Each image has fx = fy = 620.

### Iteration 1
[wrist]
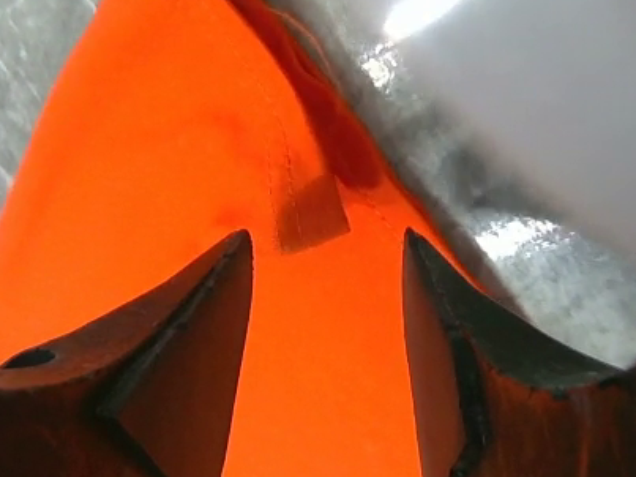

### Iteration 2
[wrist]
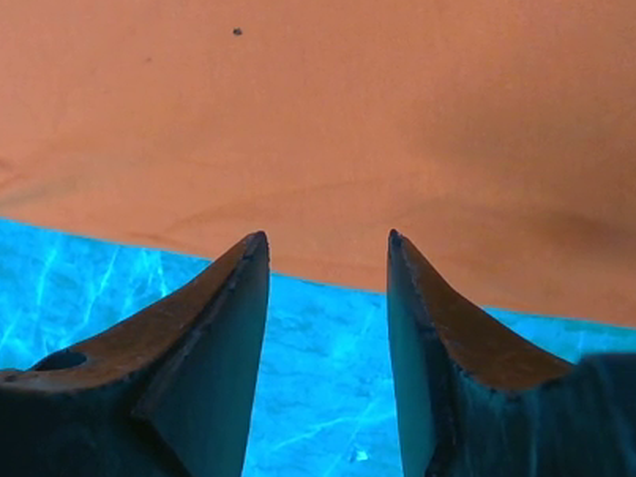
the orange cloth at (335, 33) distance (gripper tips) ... 7.5 cm
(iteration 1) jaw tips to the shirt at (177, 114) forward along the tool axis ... 5.0 cm
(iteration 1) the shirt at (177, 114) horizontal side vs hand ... left
